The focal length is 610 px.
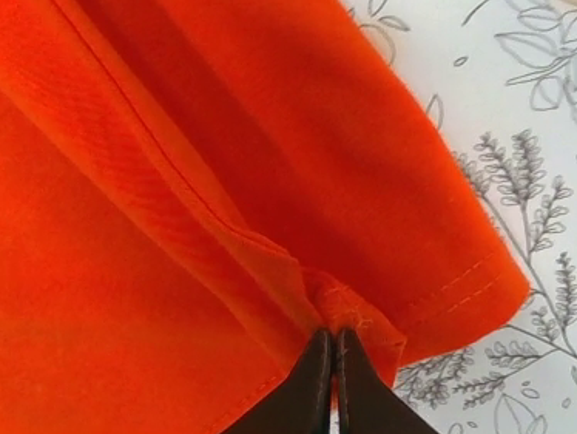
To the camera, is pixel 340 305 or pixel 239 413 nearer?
pixel 340 305

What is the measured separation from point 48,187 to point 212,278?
0.051 metres

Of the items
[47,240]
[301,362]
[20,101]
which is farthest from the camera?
[47,240]

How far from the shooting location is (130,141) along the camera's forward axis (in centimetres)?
14.6

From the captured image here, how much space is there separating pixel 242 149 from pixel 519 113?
75 millimetres

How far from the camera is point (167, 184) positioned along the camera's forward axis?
147 mm

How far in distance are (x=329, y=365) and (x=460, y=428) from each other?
0.332 ft

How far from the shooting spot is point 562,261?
0.177 m

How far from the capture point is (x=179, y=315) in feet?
0.568

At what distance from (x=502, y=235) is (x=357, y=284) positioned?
47mm

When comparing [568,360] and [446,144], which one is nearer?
[446,144]

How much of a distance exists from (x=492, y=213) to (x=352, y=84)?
0.057m

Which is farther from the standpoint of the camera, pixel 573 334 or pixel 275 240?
pixel 573 334

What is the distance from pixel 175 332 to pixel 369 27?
3.87 inches

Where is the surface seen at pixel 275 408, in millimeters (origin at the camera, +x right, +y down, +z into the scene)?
(-2, 29, 92)

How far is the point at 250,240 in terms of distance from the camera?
147 millimetres

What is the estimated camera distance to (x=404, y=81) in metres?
0.159

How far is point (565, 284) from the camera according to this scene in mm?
179

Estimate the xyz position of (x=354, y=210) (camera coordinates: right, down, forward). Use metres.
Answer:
(0.017, -0.002, 0.160)

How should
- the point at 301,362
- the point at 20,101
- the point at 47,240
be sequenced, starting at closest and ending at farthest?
the point at 301,362 → the point at 20,101 → the point at 47,240

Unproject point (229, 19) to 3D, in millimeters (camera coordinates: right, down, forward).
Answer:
(-14, -47, 150)

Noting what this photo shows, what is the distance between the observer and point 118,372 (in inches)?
6.99

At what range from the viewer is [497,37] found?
15.6 cm
